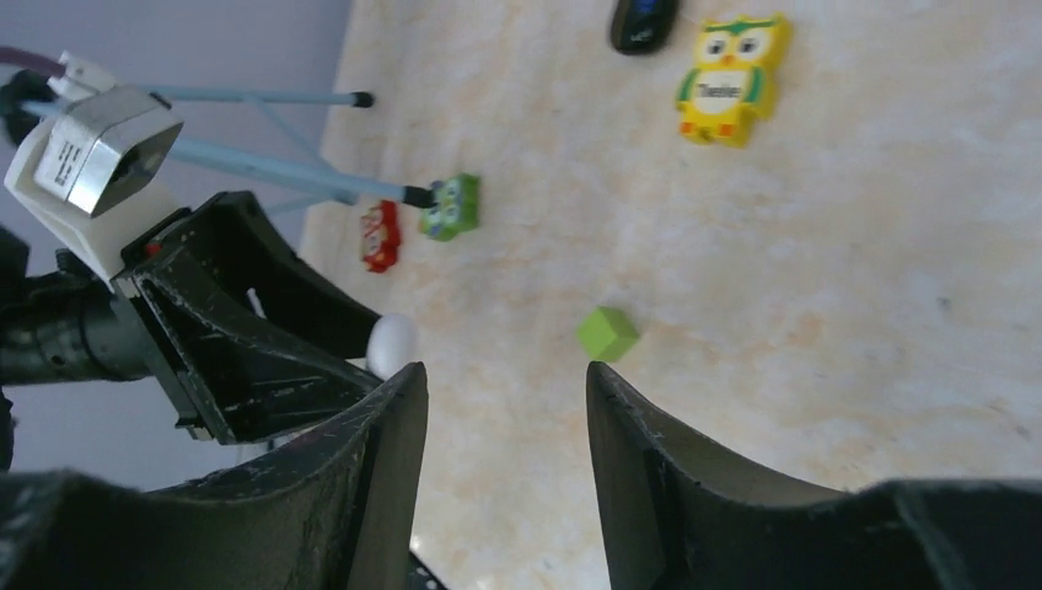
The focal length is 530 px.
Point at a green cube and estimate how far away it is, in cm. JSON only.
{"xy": [610, 337], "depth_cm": 32.3}
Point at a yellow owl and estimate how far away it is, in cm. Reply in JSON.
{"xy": [725, 95], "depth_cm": 29.5}
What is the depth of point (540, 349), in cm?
39.9
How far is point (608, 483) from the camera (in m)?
0.111
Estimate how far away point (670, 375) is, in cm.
31.8
